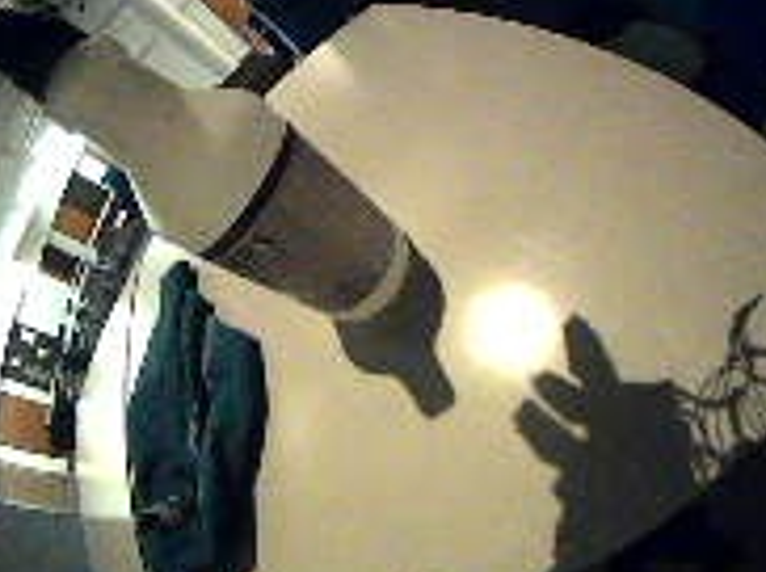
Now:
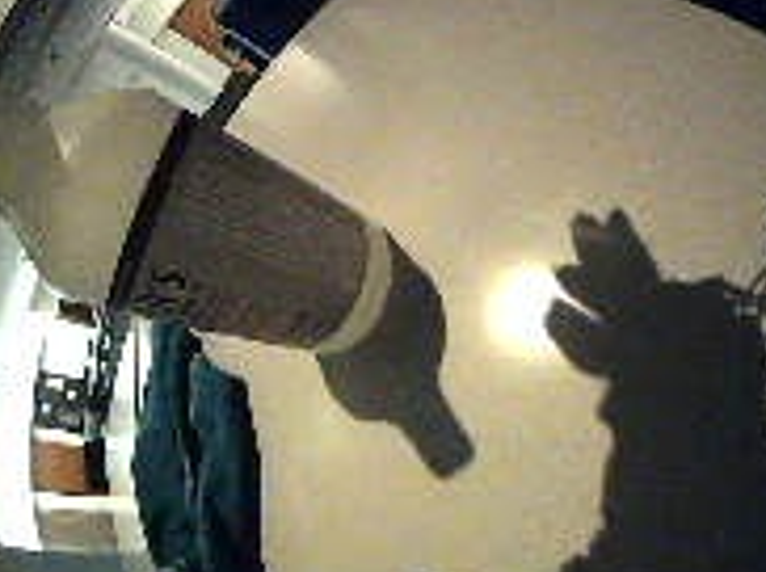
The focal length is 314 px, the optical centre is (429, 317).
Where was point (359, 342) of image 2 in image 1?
[374, 314]
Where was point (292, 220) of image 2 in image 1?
[350, 215]
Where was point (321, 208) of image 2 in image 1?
[368, 209]
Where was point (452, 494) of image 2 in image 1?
[436, 432]
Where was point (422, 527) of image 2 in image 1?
[410, 459]
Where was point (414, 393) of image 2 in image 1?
[415, 355]
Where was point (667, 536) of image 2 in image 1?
[591, 473]
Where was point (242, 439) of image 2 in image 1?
[253, 388]
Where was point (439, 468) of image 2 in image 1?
[432, 410]
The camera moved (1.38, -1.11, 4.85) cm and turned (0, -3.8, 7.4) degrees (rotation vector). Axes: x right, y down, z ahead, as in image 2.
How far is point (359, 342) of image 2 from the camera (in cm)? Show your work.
Same point in image 1: (374, 314)
Lens distortion: small
Corrected for the turn = (374, 314) rotated by (0, 3.8, -7.4) degrees = (395, 320)
Parallax in x = 395 - 359 = 36 px
Pixels from centre = 395 - 429 = -34 px
Depth = (focal length * move right - pixels from centre * move ahead) / parallax = (314 * 1.38 - (-34) * 4.85) / 36 = (433.32 - (-164.9)) / 36 = 598.22 / 36 = 16.6 cm
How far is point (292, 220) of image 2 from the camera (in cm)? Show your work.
Same point in image 1: (350, 215)
Lens distortion: too large to triangulate
Depth ≈ 10.7 cm
